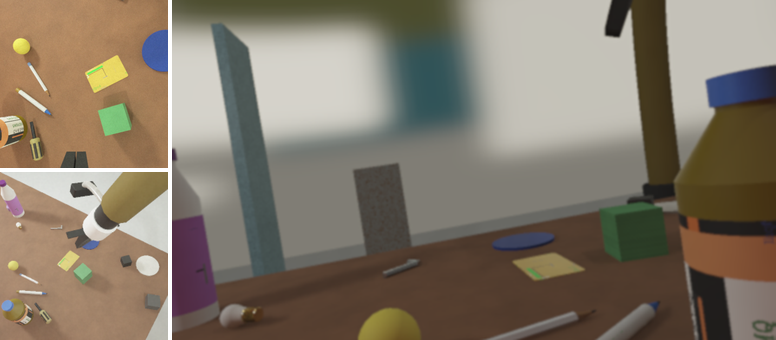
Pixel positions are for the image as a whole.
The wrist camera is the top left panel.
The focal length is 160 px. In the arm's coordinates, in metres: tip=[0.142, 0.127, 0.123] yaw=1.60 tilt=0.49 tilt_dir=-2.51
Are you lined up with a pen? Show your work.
Pen: at (33, 101)
Going straight down, the gripper lands at: (112, 123)
Offset right in the image ≈ -0.202 m
Offset up in the image ≈ 0.041 m
Image right, in the arm's axes = (cos(yaw), sin(yaw)) = (cos(1.60), sin(1.60)) = (-0.029, 1.000)
Image up, in the arm's axes = (-sin(yaw), cos(yaw)) = (-1.000, -0.029)
Move = offset right × image right + offset up × image up = -0.202 × (-0.029, 1.000) + 0.041 × (-1.000, -0.029) = (-0.035, -0.203) m
Target = tip + move = (0.142, 0.127) + (-0.035, -0.203) = (0.107, -0.076) m
Length of the move = √((-0.035)² + (-0.203)²) = 0.206 m
Lined up (within 0.02 m)? 0.206 ≥ 0.02, so no
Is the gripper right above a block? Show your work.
Block: at (115, 119)
Going straight down, the gripper lands at: (112, 123)
Offset right in the image ≈ 0.006 m
Offset up in the image ≈ 0.007 m
Image right, in the arm's axes = (cos(yaw), sin(yaw)) = (cos(1.60), sin(1.60)) = (-0.029, 1.000)
Image up, in the arm's axes = (-sin(yaw), cos(yaw)) = (-1.000, -0.029)
Move = offset right × image right + offset up × image up = 0.006 × (-0.029, 1.000) + 0.007 × (-1.000, -0.029) = (-0.007, 0.006) m
Target = tip + move = (0.142, 0.127) + (-0.007, 0.006) = (0.135, 0.133) m
Length of the move = √((-0.007)² + 0.006²) = 0.009 m
Lined up (within 0.02 m)? 0.009 < 0.02, so yes
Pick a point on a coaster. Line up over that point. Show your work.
Coaster: at (165, 50)
Going straight down, the gripper lands at: (112, 123)
Offset right in the image ≈ 0.105 m
Offset up in the image ≈ 0.144 m
Image right, in the arm's axes = (cos(yaw), sin(yaw)) = (cos(1.60), sin(1.60)) = (-0.029, 1.000)
Image up, in the arm's axes = (-sin(yaw), cos(yaw)) = (-1.000, -0.029)
Move = offset right × image right + offset up × image up = 0.105 × (-0.029, 1.000) + 0.144 × (-1.000, -0.029) = (-0.147, 0.101) m
Target = tip + move = (0.142, 0.127) + (-0.147, 0.101) = (-0.005, 0.228) m
Length of the move = √((-0.147)² + 0.101²) = 0.178 m
Lined up before moving (within 0.02 m)? 0.178 ≥ 0.02, so no
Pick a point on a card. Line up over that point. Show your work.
Card: at (106, 74)
Going straight down, the gripper lands at: (112, 123)
Offset right in the image ≈ -0.018 m
Offset up in the image ≈ 0.102 m
Image right, in the arm's axes = (cos(yaw), sin(yaw)) = (cos(1.60), sin(1.60)) = (-0.029, 1.000)
Image up, in the arm's axes = (-sin(yaw), cos(yaw)) = (-1.000, -0.029)
Move = offset right × image right + offset up × image up = -0.018 × (-0.029, 1.000) + 0.102 × (-1.000, -0.029) = (-0.101, -0.021) m
Target = tip + move = (0.142, 0.127) + (-0.101, -0.021) = (0.041, 0.106) m
Length of the move = √((-0.101)² + (-0.021)²) = 0.103 m
Lined up before moving (within 0.02 m)? 0.103 ≥ 0.02, so no
